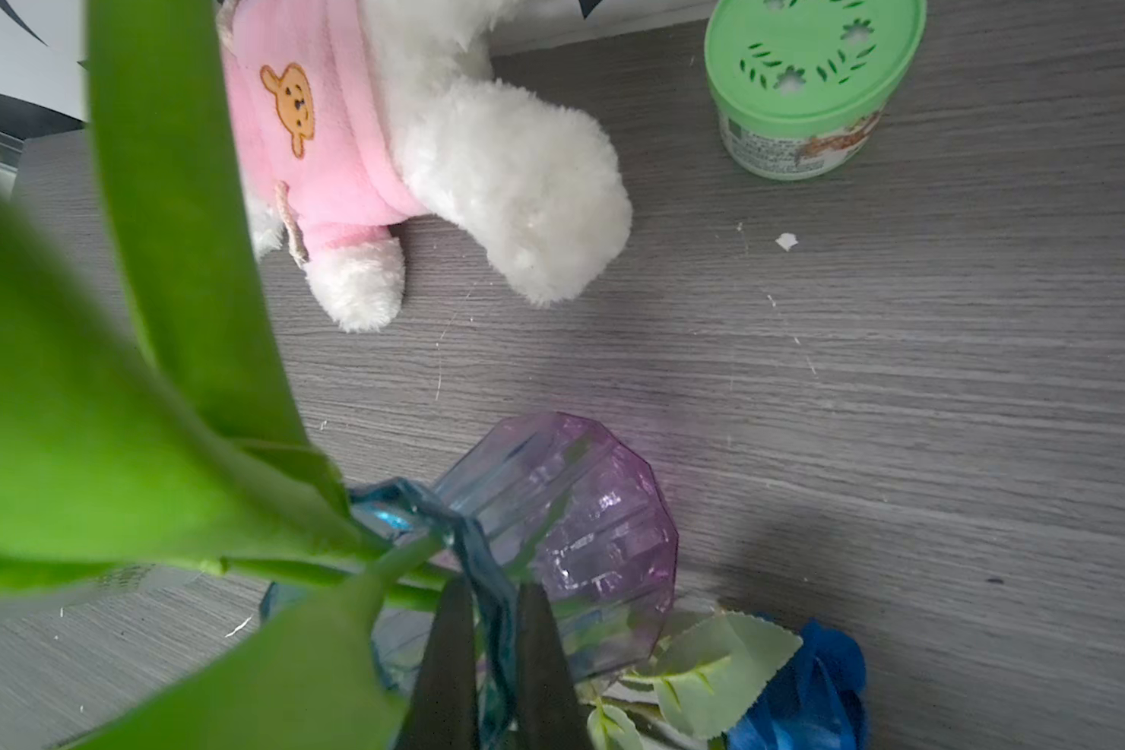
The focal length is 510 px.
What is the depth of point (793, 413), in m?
0.207
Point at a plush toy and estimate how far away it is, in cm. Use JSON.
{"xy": [380, 131], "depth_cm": 22.5}
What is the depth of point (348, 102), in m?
0.225
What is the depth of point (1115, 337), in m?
0.171
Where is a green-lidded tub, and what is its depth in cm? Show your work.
Position in the image: (816, 23)
Edges: (719, 2), (887, 97)
Apparent span = sqrt((887 - 719)**2 + (97 - 2)**2) = 193 px
Real span ~ 6.8 cm
Depth = focal length * real span / apparent span = 510 * 6.8 / 193 = 18.0 cm
